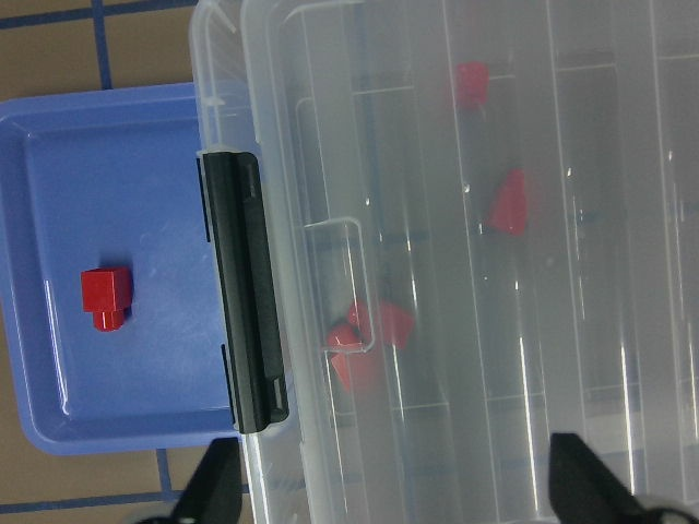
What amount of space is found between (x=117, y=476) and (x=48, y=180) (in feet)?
0.979

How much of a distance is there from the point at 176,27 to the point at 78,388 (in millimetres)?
358

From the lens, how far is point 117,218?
1.577 ft

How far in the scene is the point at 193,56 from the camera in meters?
0.299

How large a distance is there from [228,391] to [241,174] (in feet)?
0.449

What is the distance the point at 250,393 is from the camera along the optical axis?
0.315 meters

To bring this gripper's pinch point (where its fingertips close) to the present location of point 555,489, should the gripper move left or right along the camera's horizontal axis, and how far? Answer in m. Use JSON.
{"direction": "right", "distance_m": 0.044}

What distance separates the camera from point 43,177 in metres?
0.477

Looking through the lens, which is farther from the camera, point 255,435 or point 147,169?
point 147,169

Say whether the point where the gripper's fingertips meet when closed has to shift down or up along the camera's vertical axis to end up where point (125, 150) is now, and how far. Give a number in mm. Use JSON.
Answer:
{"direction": "up", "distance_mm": 164}

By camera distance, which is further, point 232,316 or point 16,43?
point 16,43

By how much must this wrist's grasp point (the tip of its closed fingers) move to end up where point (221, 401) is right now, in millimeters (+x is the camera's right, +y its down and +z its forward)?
(-141, 77, 337)

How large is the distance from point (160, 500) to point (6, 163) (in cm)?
35.6

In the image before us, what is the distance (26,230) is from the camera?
47.6 centimetres

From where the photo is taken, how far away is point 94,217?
1.577 feet

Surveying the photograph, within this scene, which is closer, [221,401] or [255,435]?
[255,435]

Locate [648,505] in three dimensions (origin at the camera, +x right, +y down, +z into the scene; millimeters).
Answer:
(159, 130, 271)

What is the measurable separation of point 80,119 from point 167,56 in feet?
0.322

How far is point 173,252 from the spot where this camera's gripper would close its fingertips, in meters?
0.378

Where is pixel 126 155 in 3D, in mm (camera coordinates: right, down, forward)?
(-212, -102, 474)

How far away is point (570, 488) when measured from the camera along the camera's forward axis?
5.14 inches

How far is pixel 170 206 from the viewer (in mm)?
479

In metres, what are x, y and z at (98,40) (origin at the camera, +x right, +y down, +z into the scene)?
(-0.234, -0.206, 0.466)

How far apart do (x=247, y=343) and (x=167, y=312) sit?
0.209m

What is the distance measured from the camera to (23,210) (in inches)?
18.64
